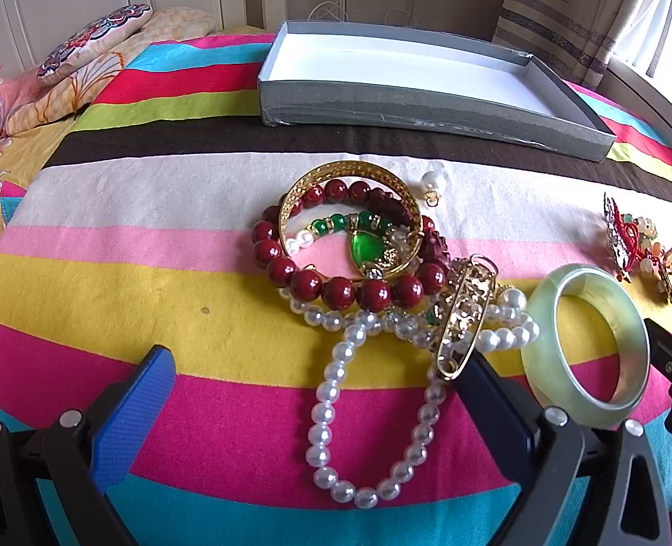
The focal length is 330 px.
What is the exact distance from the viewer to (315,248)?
0.474 ft

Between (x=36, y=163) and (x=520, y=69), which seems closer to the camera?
(x=520, y=69)

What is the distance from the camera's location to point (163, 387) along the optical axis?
3.82 inches

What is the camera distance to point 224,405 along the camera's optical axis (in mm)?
106

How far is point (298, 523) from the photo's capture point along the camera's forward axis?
8.5 centimetres

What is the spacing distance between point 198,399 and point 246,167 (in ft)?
0.41

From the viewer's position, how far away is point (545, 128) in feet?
0.62

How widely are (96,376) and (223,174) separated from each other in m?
0.12

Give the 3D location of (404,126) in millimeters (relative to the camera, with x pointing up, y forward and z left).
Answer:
(95, 199, -46)

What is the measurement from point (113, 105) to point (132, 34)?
658 millimetres

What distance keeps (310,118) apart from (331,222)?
9.0cm

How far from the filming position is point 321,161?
0.18 meters

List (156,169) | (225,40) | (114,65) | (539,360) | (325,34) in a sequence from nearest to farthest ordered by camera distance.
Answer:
1. (539,360)
2. (156,169)
3. (325,34)
4. (225,40)
5. (114,65)

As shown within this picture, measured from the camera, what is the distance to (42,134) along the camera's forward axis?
0.50m

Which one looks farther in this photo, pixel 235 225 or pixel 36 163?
pixel 36 163

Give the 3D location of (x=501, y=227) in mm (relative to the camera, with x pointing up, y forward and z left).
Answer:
(23, 158, -88)

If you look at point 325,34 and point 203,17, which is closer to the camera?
point 325,34

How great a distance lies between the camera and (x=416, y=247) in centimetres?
13.1

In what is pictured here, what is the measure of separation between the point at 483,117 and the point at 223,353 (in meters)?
0.21

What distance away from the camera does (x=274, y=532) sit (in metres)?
0.08

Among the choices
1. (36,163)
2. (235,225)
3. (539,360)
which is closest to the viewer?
(539,360)

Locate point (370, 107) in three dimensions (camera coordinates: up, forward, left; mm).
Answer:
(103, 188, -23)
